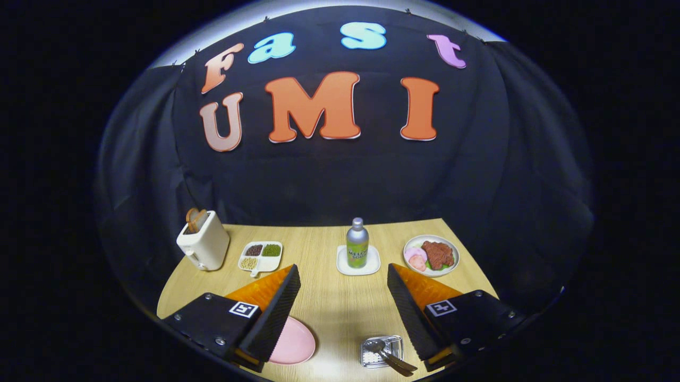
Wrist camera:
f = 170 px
### Which has the larger depth value, the point at [333, 216] or the counter at pixel [329, 303]?
the point at [333, 216]

### Estimate depth: the point at [443, 249]. A rough figure will do. Don't use digits.
forty-seven centimetres

### Give an estimate of the distance between the point at [266, 128] and the counter at pixel [329, 303]. A rough figure will do. Don't use digits.
seventy-one centimetres

### Guess how far the point at [245, 243] is from the lens. A rough figure will do. Don't use digits.
fifty-nine centimetres

### Work out how far the point at [236, 223] is from the camera's viewpoint. A rough figure will do. Don't use digits.
eighty-five centimetres

### Is the point at [266, 128] less than 100 centimetres from the camera?
yes

### The point at [306, 234] is how far from the camera? A rough figure will do. Don't use digits.
sixty-five centimetres

### What's the distance to the point at [217, 232] from the camera position? A rough figure will do. Don't use digits.
fifty centimetres

